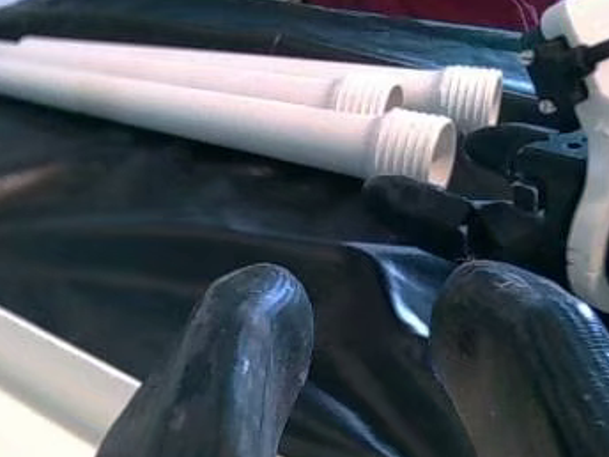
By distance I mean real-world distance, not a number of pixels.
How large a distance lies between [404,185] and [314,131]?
0.291 ft

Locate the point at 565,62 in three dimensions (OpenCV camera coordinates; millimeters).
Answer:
(91, -58, 247)

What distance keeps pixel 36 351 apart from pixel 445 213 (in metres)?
0.17

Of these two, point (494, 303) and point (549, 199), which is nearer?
point (494, 303)

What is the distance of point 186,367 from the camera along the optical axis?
0.07 m

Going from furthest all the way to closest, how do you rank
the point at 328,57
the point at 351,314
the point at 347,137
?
the point at 328,57 → the point at 347,137 → the point at 351,314

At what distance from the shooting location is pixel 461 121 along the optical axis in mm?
399

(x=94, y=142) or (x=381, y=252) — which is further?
(x=94, y=142)

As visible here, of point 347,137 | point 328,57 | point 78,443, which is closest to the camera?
point 78,443

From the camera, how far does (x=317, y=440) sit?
0.757 feet

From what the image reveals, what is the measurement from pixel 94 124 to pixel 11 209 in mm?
124

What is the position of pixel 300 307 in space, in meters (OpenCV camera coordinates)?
(-0.001, 0.010, 0.094)

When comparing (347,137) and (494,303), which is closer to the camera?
(494,303)

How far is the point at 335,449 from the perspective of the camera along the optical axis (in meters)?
0.23

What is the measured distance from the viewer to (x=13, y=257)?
12.55 inches

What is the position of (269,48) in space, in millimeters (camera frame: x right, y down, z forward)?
(-27, -141, 561)

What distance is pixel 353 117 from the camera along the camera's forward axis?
393 mm

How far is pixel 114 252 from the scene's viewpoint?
1.061 feet

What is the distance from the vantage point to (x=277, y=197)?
37.5 cm

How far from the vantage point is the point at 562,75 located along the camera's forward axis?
24.9 cm

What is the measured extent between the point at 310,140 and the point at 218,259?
0.11m

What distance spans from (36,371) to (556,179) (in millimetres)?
196

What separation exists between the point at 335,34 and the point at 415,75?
0.695 ft
